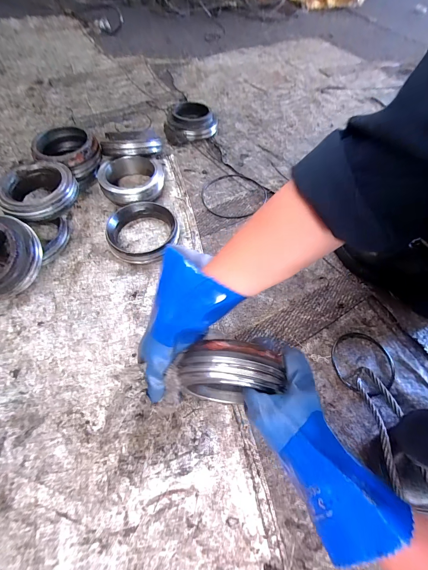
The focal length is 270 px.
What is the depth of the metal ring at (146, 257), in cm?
60.1
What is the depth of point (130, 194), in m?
0.64
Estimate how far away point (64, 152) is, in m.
0.65
